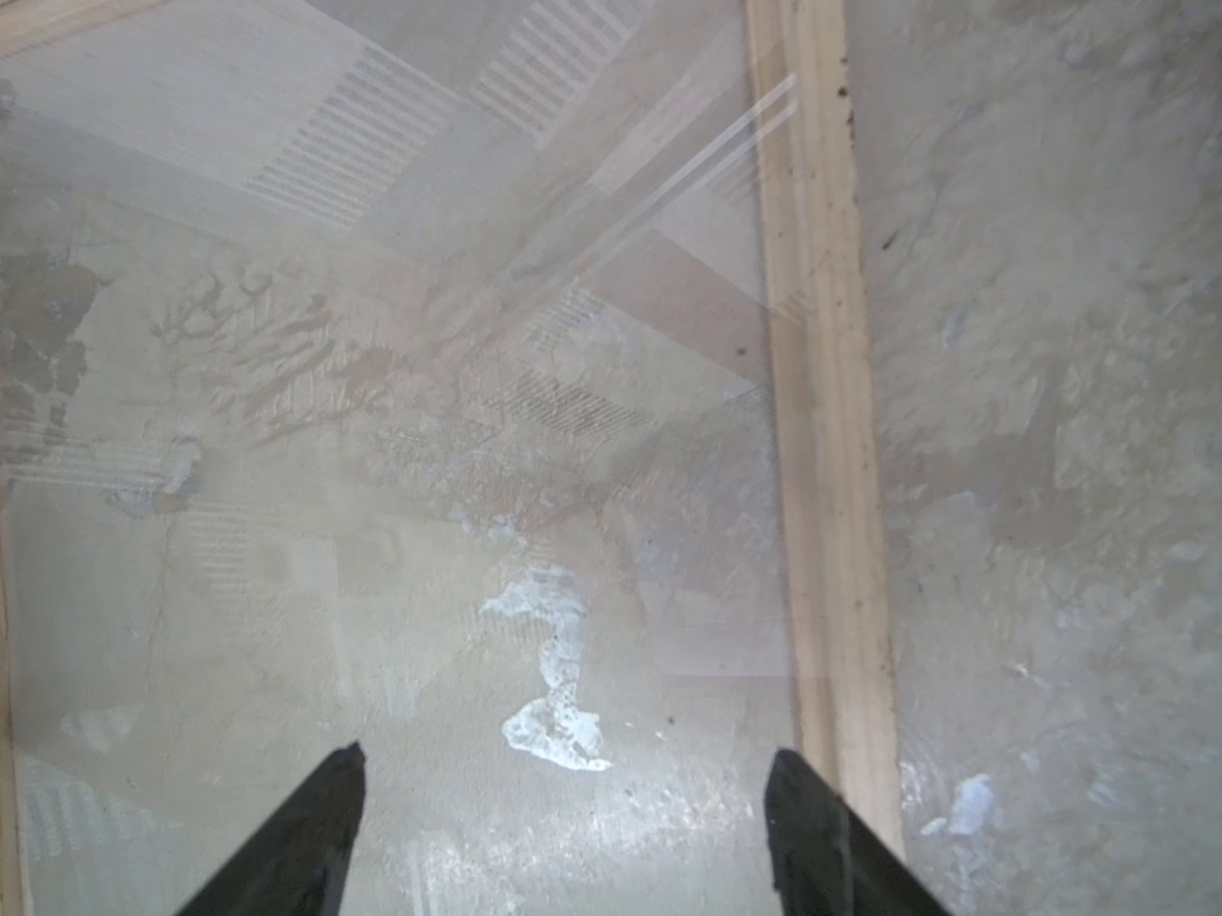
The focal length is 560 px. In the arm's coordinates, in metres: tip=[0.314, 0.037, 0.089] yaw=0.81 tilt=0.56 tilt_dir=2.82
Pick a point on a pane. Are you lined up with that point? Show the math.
Pane: at (381, 414)
Going straight down, the gripper lands at: (621, 663)
Gap right in the picture ≈ -0.078 m
Gap up in the picture ≈ 0.072 m
Picture right, in the arm's axes = (cos(yaw), sin(yaw)) = (cos(0.81), sin(0.81)) = (0.689, 0.724)
Picture up, in the arm's axes = (-sin(yaw), cos(yaw)) = (-0.724, 0.689)
Move = gap right * picture right + gap up * picture up = -0.078 * (0.689, 0.724) + 0.072 * (-0.724, 0.689) = (-0.106, -0.007) m
Goal = tip + move = (0.314, 0.037) + (-0.106, -0.007) = (0.208, 0.030) m
Length of the move = sqrt((-0.106)^2 + (-0.007)^2) = 0.106 m
Lined up (within 0.02 m)? 0.106 >= 0.02, so no
